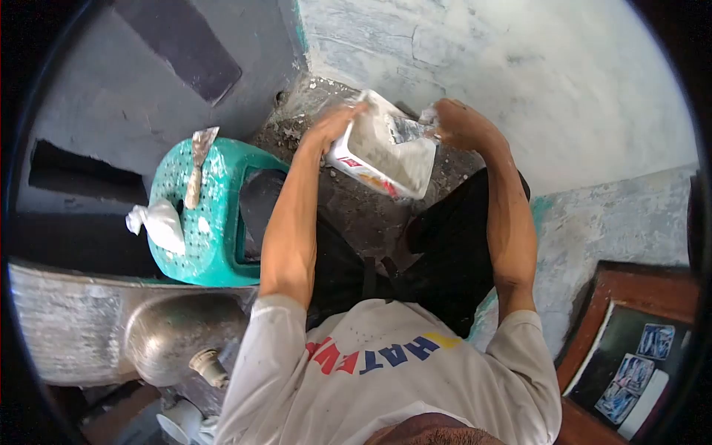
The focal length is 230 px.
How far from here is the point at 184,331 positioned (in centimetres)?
39.8

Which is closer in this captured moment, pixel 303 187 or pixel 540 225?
pixel 303 187

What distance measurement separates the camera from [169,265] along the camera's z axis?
0.363 m

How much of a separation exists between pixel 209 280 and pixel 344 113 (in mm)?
409

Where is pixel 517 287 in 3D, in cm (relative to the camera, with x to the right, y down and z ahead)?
(25.1, 9.4, 28.5)

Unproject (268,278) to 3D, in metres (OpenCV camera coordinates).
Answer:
(-0.123, 0.070, 0.294)

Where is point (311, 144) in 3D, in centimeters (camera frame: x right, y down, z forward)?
(-7.9, -14.1, 36.5)

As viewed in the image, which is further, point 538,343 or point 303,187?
point 303,187

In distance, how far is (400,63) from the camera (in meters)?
0.585

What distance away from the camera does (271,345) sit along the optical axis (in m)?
0.219

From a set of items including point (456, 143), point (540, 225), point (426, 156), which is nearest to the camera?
point (456, 143)

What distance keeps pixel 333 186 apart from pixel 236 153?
1.548ft

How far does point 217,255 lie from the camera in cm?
36.9

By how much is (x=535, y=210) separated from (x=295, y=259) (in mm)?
954

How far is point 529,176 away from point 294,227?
0.892m

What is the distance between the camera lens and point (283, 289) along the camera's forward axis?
288mm

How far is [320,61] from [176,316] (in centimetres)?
99.2

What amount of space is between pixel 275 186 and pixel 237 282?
0.759 feet

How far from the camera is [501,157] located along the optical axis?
0.262 metres

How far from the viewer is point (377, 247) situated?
2.745 feet

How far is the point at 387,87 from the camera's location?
0.759 metres

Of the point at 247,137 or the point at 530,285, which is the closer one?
the point at 530,285

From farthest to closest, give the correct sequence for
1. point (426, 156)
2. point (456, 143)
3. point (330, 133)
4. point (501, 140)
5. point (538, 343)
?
point (426, 156)
point (330, 133)
point (456, 143)
point (501, 140)
point (538, 343)
